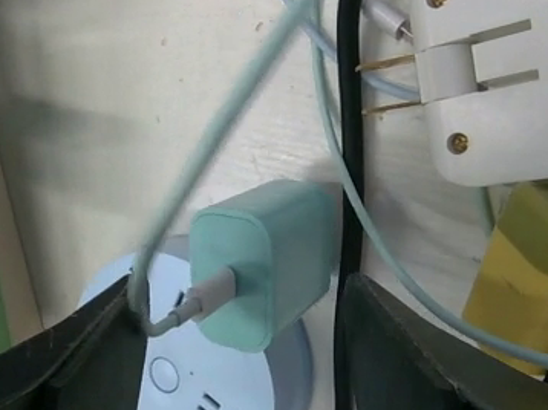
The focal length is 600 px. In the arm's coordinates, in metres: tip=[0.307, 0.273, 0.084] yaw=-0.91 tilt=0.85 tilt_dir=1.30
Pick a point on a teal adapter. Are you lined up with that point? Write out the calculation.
Teal adapter: pixel (274, 233)
Spot straight below the gripper: (293, 264)
Gap right in the image ≈ -0.005 m
Gap up in the image ≈ 0.009 m
Image right, in the arm's axes = (cos(yaw), sin(yaw)) = (cos(-0.91), sin(-0.91)) = (0.614, -0.790)
Image up, in the arm's axes = (-sin(yaw), cos(yaw)) = (0.790, 0.614)
Move = gap right × image right + gap up × image up = -0.005 × (0.614, -0.790) + 0.009 × (0.790, 0.614) = (0.004, 0.009) m
Goal = tip + move = (0.307, 0.273) + (0.004, 0.009) = (0.311, 0.282) m
Length of the move = √(0.004² + 0.009²) = 0.010 m
Lined up (within 0.02 m)? 0.010 < 0.02, so yes
